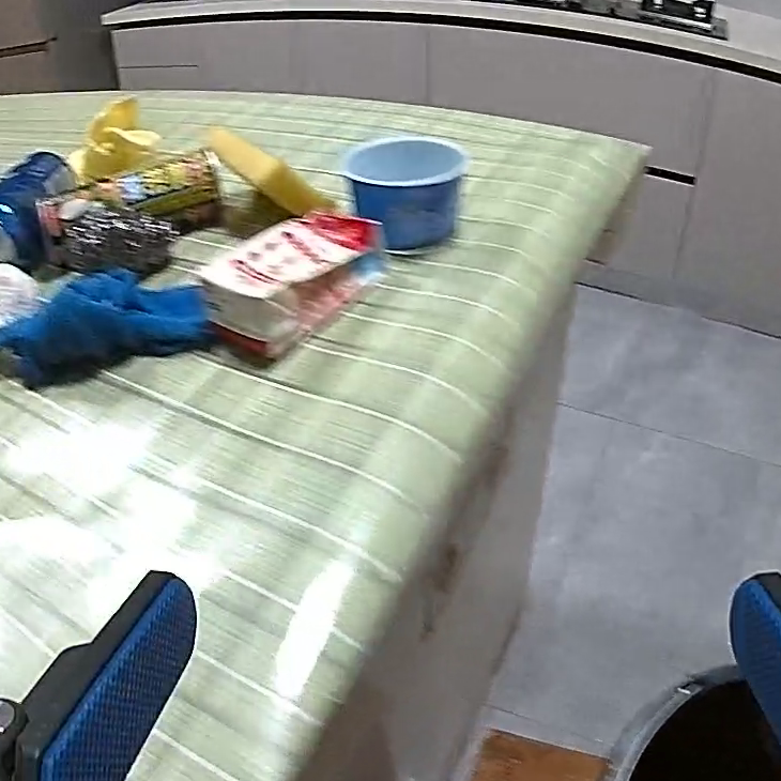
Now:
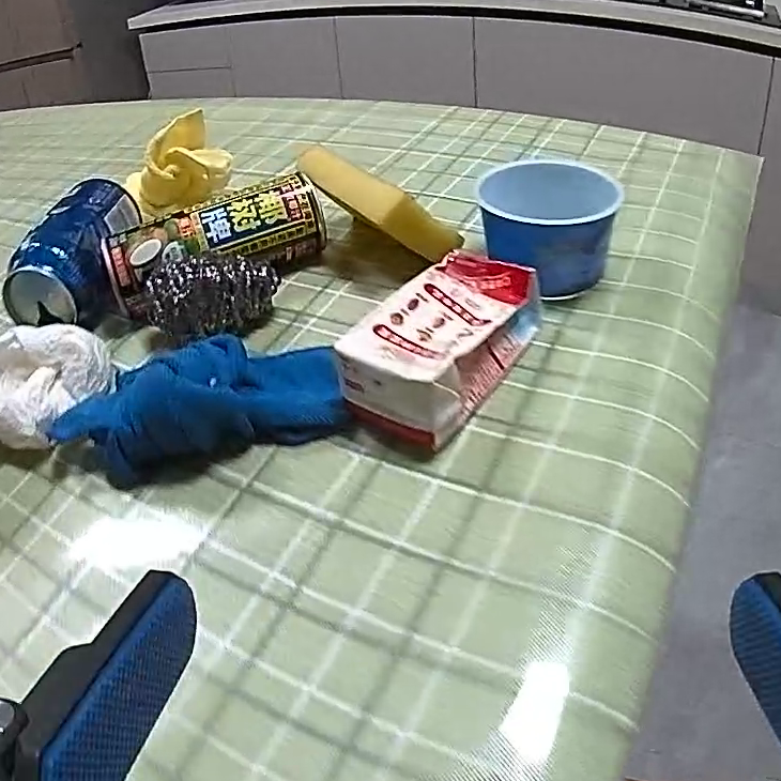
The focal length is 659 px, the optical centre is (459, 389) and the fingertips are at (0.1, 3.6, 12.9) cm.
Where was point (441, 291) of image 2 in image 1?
[295, 238]
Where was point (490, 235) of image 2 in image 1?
[357, 201]
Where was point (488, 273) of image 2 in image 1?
[341, 226]
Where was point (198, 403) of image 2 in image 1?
[94, 319]
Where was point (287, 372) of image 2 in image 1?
[167, 301]
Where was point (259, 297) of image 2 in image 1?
[160, 247]
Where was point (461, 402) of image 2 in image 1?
[296, 322]
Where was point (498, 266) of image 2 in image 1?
[350, 221]
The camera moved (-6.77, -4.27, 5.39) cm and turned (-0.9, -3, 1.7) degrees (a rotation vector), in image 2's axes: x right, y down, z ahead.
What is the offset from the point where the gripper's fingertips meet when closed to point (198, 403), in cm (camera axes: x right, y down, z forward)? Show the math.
Same point in image 1: (94, 319)
Lens distortion: too large to triangulate
Estimated depth ≈ 25.6 cm
Right of the camera ≈ -10.7 cm
Down from the camera ≈ 0.6 cm
Offset = (right, down, depth) − fingertips = (-10.7, 0.6, 25.6) − (0.1, 3.6, 12.9) = (-10.8, -3.0, 12.7) cm
Between the fingers? no
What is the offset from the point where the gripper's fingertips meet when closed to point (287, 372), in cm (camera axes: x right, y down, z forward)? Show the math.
Same point in image 1: (167, 301)
Lens distortion: too large to triangulate
Estimated depth ≈ 30.5 cm
Right of the camera ≈ -8.2 cm
Down from the camera ≈ -0.8 cm
Offset = (right, down, depth) − fingertips = (-8.2, -0.8, 30.5) − (0.1, 3.6, 12.9) = (-8.3, -4.4, 17.6) cm
Between the fingers? no
